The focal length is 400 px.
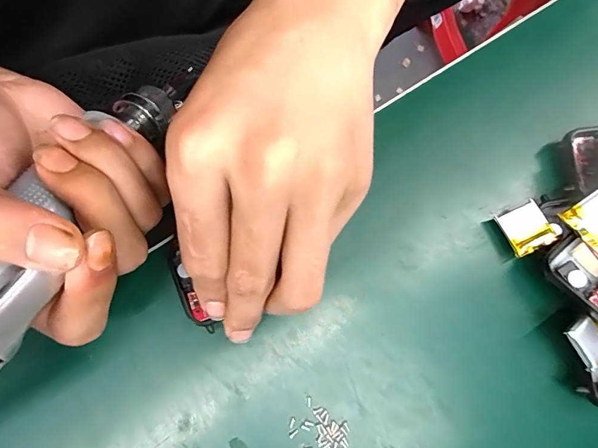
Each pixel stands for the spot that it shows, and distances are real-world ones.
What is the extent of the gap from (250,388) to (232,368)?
0.040ft

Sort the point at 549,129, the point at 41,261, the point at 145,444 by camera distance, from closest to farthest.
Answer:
the point at 41,261
the point at 145,444
the point at 549,129

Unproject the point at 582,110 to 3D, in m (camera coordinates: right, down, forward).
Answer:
(0.150, -0.060, 0.212)

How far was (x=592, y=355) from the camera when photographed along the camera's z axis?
0.17 meters

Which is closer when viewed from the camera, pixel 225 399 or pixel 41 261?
pixel 41 261

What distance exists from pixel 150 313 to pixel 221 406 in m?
0.05

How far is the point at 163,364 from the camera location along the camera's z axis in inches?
7.21

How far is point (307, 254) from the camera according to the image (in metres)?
0.13

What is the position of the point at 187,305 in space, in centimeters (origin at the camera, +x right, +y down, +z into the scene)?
(-5.0, 3.7, 17.9)

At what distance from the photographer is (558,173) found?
20.4 cm

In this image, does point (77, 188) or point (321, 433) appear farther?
point (321, 433)

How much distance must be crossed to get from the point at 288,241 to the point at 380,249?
0.08 m

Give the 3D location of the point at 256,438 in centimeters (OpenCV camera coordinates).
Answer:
(-1.9, 9.6, 17.8)

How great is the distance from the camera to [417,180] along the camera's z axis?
0.21 metres

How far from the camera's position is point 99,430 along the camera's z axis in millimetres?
177

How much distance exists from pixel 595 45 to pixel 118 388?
30.9cm

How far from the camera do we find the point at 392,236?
198mm

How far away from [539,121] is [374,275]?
128 millimetres

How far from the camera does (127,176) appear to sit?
0.15 metres

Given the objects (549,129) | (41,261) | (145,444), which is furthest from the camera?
(549,129)

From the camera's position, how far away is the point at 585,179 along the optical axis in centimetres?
19.5

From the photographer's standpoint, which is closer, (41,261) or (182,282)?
(41,261)

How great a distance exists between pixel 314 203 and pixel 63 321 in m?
0.10
